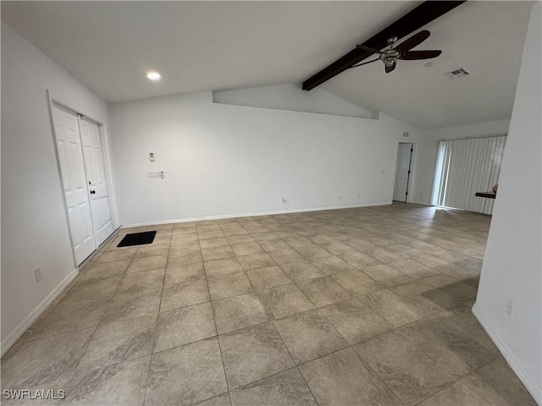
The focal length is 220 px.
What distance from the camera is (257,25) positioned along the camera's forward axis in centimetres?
245

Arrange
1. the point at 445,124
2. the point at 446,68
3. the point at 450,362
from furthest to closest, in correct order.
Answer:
the point at 445,124 → the point at 446,68 → the point at 450,362

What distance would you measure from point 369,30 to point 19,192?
179 inches

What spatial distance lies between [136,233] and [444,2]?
19.0 ft

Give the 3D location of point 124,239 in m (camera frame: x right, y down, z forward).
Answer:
(-2.61, 0.65, 3.85)

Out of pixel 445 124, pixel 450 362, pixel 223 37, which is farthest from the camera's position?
pixel 445 124

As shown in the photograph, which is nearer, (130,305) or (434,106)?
(130,305)

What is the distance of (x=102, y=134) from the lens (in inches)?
155

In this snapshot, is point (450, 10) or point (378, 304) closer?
point (378, 304)

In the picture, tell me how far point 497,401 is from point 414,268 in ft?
5.58

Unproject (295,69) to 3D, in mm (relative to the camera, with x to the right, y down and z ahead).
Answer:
(483, -2669, 4336)

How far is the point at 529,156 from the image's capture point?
1415 mm

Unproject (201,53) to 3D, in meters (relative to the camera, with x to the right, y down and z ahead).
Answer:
(-0.91, -1.96, 2.85)

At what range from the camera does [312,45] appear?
3312 mm

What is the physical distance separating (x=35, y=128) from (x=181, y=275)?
79.5 inches

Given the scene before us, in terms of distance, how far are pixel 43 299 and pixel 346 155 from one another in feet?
21.3

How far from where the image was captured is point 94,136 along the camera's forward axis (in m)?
3.65

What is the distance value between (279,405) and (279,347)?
0.40 meters

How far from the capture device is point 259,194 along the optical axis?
18.1ft

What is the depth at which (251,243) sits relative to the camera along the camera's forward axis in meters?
3.66

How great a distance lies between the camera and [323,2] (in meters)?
2.30

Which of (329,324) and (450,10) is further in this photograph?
(450,10)

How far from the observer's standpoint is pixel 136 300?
2.14 meters
